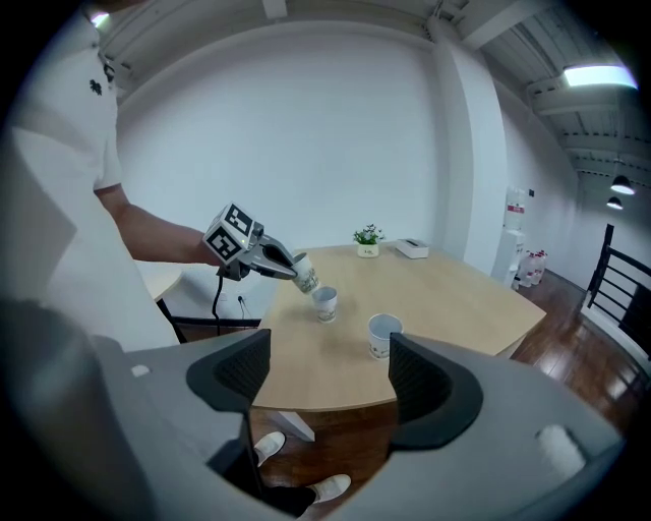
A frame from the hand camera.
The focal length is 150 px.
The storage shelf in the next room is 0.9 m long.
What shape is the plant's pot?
Roughly cylindrical
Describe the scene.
A person in a white shirt uses a hand-held gripper to hold a cup over a light wooden table, where two more cups stand. A small potted plant and a white box sit toward the back of the table. The room has white walls and a dark reddish-brown wooden floor.
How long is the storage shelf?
0.9 m
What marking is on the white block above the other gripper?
It has black-and-white square marker patterns on its faces.
What is the depth separation between the held cup at (304, 274) and point (314, 130), the farther of the two? Answer in centimeters. Return JSON.
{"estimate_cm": 48.5}
